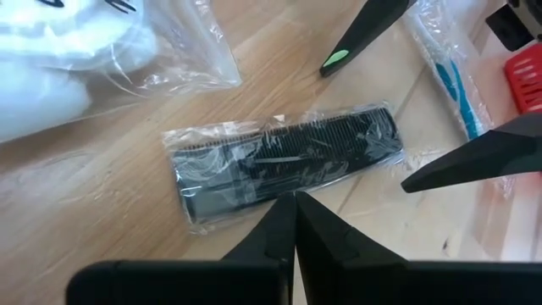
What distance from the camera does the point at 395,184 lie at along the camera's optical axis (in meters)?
0.155

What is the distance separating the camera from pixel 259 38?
130mm

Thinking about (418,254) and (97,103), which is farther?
(418,254)

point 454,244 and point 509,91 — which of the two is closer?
point 454,244

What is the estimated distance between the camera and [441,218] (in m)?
0.169

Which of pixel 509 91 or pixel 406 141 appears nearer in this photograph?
pixel 406 141

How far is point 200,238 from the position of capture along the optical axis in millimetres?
100

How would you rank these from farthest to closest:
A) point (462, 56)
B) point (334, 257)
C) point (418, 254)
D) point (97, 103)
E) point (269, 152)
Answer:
1. point (462, 56)
2. point (418, 254)
3. point (269, 152)
4. point (97, 103)
5. point (334, 257)

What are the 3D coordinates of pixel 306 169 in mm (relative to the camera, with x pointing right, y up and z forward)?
(15, -7, 127)

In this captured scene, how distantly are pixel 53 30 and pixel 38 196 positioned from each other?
0.157 feet

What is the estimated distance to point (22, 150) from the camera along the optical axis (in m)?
0.081

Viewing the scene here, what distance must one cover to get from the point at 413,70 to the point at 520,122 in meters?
0.074

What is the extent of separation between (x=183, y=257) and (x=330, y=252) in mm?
58

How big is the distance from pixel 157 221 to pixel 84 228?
2.1 centimetres

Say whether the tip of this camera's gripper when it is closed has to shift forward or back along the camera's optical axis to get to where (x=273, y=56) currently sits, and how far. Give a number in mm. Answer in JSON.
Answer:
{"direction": "forward", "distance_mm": 23}

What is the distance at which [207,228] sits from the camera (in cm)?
10.2

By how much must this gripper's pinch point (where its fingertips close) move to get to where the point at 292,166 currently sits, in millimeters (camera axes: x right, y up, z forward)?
(-1, 14, 14)

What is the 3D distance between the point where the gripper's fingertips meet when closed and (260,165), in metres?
0.022

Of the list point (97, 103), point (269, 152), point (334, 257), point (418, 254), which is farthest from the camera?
point (418, 254)

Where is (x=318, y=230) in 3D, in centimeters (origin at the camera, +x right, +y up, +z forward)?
(1.2, -2.0, 7.2)

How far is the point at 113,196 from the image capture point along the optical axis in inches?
3.54

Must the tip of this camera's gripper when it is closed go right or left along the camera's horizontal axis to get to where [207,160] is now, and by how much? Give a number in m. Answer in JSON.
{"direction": "left", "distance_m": 0.035}

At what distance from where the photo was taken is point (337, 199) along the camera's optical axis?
133 millimetres

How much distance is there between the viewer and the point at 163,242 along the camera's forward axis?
9.4cm

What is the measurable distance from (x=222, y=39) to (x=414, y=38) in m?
0.147

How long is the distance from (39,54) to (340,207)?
12.4cm

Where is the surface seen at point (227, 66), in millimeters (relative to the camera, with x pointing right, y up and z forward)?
(-20, 38, 119)
